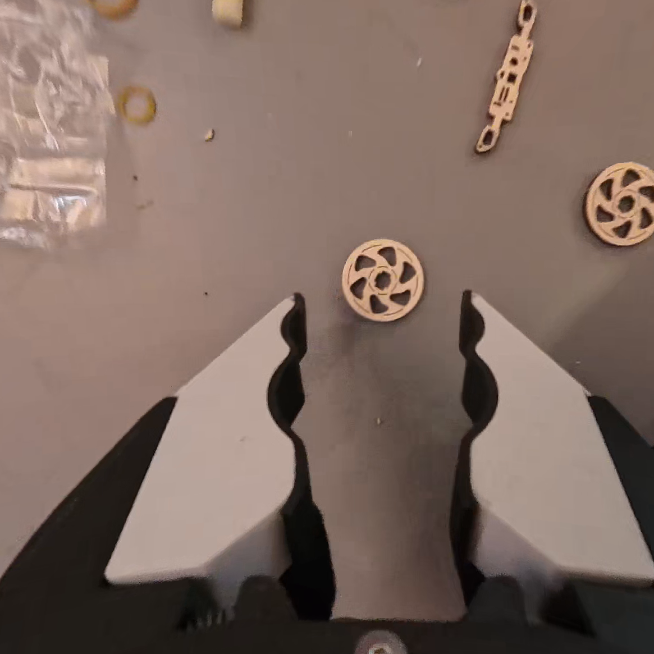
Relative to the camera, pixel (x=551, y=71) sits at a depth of 16.7 cm.
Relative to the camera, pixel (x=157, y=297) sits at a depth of 18.7 cm.
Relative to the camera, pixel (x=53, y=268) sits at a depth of 18.8 cm.
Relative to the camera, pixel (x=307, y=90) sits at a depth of 17.5 cm.
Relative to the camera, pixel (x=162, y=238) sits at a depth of 18.4 cm.
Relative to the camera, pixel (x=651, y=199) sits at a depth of 16.7 cm.
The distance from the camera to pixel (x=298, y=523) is 7.3 cm.
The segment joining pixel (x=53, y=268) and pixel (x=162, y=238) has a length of 4.2 cm.
